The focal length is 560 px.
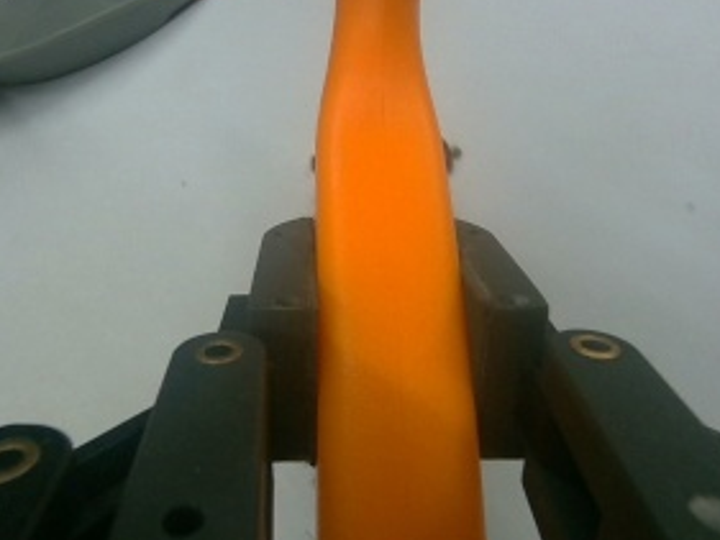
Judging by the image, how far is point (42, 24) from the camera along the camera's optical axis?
1.135ft

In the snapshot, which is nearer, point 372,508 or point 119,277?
point 372,508

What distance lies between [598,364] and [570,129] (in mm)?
175

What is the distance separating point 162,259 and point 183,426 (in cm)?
18.3

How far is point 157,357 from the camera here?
205mm

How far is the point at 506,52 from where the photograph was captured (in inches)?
9.89

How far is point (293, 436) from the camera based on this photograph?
0.246 ft

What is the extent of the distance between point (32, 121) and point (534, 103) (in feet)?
0.862

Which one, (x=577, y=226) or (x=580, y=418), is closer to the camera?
(x=580, y=418)

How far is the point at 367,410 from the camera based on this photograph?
7.3 centimetres

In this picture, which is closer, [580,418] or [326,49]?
[580,418]

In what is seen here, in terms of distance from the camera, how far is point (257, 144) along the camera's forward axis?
25.2cm

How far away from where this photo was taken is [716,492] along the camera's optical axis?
0.167ft

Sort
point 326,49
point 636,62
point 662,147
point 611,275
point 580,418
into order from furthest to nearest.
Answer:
point 326,49 > point 636,62 > point 662,147 > point 611,275 > point 580,418

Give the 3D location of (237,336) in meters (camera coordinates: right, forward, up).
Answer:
(-0.017, 0.074, -0.009)

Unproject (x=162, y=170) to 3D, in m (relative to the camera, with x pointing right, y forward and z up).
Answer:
(-0.093, 0.257, 0.047)

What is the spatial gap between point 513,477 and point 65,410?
15.8cm

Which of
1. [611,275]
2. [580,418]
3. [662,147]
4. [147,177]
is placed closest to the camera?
[580,418]

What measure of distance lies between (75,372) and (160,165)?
0.340ft

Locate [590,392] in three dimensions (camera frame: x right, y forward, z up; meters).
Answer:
(0.026, 0.065, -0.014)

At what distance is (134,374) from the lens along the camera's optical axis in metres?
0.203

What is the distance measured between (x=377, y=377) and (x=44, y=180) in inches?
10.26

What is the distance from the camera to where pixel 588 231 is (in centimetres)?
19.7
